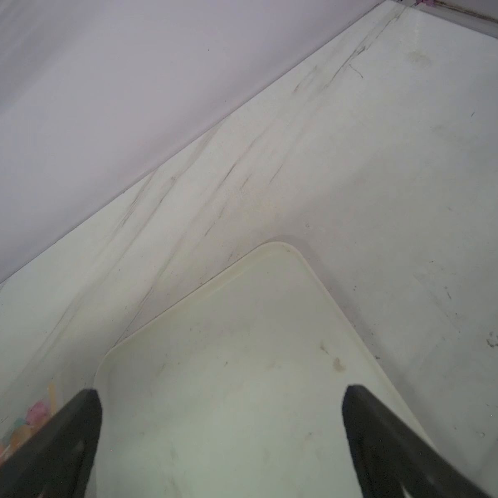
1. Left/right offset of the white tray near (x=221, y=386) with respect to the end effector (millimetres)? Use signs: + is right.
+3
2. How far forward until the jaws are level with the white tray (millimetres)?
115
